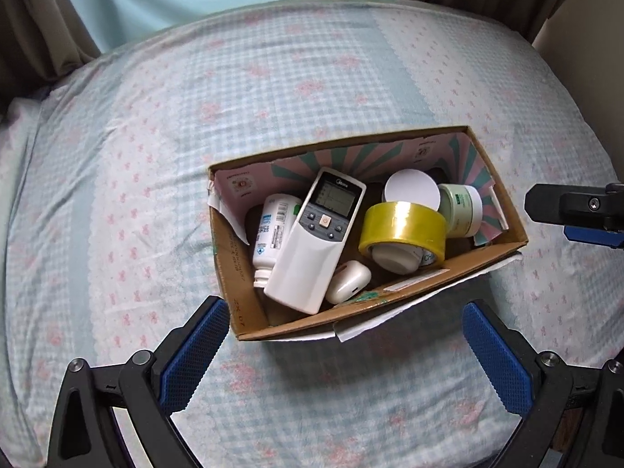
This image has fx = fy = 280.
Which way in the image would the white bottle at [272, 234] need to slide to cover the green-labelled jar, left or right?
Answer: Right.
If x-coordinates increased from the right edge toward the left edge, would the round white lid have a lower x-coordinate than the white bottle at [272, 234]?
Answer: Yes.
Sweeping across the picture rightward, which of the green-labelled jar or the white remote gets touched last?
Answer: The green-labelled jar.
